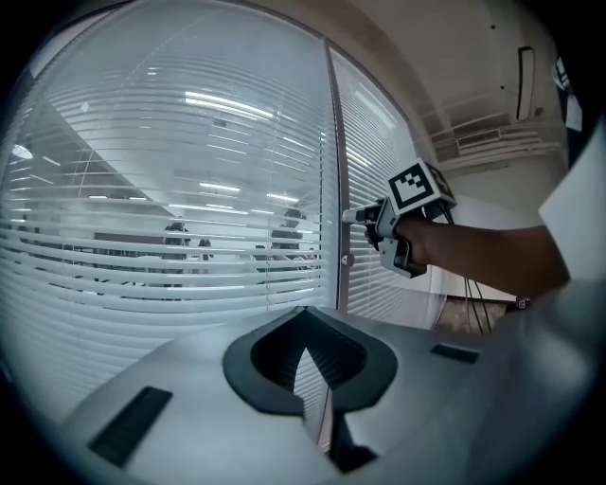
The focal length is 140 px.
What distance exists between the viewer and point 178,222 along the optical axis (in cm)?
17.4

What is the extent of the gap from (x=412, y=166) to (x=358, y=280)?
0.304m

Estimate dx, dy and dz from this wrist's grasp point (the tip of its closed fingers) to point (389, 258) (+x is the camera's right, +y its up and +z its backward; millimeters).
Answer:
(126, 26, -93)

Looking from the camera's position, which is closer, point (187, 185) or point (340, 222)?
point (187, 185)

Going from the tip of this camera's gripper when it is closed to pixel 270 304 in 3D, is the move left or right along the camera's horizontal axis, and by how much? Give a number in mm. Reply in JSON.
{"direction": "left", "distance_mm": 69}

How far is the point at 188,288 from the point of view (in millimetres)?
178

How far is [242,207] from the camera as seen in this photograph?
0.229m

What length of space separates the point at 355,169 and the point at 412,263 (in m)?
0.315

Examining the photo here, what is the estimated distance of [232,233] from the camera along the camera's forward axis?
0.220 m

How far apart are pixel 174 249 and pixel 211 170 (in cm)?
13.7

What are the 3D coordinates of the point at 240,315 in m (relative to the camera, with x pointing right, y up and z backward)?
(-0.107, -0.129, -0.217)

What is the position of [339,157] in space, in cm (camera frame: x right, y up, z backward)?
(9.3, 21.5, -33.3)

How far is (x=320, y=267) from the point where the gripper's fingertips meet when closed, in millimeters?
204

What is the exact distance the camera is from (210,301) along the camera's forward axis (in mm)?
195

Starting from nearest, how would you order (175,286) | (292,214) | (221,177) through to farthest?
(175,286) → (221,177) → (292,214)

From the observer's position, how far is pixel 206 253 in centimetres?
19.8

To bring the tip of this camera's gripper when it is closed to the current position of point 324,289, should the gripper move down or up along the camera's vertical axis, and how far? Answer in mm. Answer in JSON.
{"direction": "down", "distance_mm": 58}

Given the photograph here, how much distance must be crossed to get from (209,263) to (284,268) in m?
0.132

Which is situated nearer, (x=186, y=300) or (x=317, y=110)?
(x=186, y=300)

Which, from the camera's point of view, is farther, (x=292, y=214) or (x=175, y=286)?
(x=292, y=214)

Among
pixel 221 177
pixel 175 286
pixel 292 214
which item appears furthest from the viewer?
pixel 292 214

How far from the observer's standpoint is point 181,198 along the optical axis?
17.4 centimetres

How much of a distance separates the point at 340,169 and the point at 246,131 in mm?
229

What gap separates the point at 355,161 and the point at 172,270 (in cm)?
49.9

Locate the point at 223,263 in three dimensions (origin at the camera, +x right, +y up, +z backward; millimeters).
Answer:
(-128, -37, -211)

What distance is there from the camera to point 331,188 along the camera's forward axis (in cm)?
33.0

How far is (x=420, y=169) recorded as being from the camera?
143 millimetres
